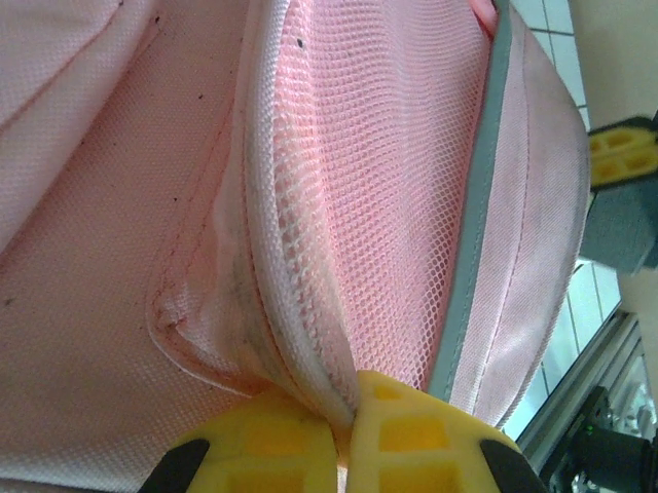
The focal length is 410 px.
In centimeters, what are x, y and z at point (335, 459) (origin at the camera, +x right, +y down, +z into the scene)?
(0.1, 3.2, 6.1)

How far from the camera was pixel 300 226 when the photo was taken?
7.5cm

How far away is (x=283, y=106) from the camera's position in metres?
0.078

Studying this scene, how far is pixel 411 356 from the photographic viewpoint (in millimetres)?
108

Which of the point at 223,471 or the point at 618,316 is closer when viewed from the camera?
the point at 223,471

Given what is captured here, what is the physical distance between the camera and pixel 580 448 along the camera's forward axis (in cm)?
44.6

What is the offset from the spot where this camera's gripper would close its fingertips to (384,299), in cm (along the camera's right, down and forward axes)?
(1.3, -2.2, 0.8)

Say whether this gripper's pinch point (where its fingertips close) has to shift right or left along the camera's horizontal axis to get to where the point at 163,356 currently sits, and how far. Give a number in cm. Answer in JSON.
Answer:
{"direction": "left", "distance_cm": 3.9}

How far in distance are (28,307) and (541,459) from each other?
0.451 metres

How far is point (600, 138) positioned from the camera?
0.631 ft

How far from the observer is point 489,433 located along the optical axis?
0.216 ft

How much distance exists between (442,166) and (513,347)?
7.0 cm

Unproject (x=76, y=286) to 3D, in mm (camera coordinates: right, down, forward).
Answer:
(-59, 9, 95)

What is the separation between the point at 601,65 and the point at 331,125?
70.6cm

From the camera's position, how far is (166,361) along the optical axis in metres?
0.094

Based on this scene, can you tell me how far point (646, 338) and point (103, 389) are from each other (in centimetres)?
82.9

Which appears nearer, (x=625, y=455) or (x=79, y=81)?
(x=79, y=81)

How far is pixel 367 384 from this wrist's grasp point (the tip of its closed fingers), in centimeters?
1.6

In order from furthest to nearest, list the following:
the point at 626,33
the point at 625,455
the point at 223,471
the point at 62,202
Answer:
the point at 626,33 > the point at 625,455 > the point at 62,202 > the point at 223,471

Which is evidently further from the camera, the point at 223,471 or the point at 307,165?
the point at 307,165

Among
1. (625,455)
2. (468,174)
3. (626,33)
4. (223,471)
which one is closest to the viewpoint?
(223,471)

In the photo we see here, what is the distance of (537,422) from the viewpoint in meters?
0.409

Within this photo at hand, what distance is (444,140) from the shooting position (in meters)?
0.135

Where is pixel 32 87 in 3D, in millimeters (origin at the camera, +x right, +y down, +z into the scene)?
(-66, -36, 91)

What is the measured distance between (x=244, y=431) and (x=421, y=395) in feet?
0.113

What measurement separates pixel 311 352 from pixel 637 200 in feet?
0.565

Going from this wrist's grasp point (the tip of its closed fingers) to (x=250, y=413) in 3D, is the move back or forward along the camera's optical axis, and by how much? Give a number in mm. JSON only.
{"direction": "back", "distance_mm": 21}
